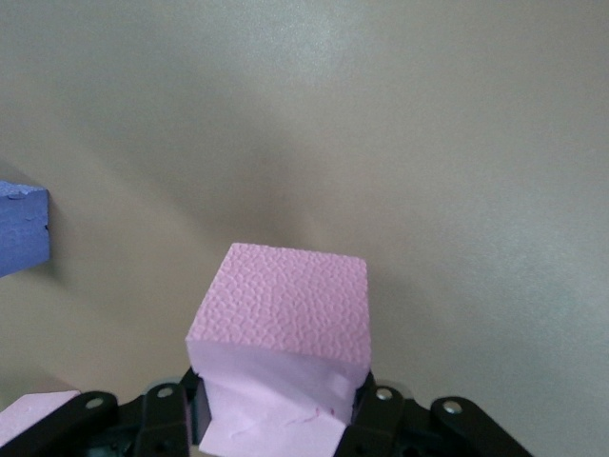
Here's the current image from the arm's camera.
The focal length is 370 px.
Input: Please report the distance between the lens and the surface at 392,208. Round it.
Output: 25 centimetres or so.
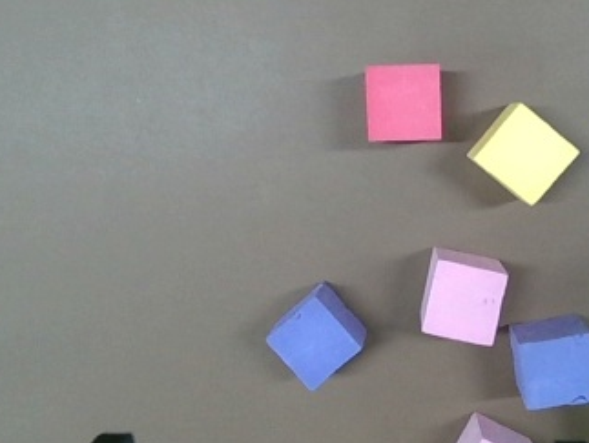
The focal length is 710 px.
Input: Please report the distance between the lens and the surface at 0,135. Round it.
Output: 68 centimetres or so.
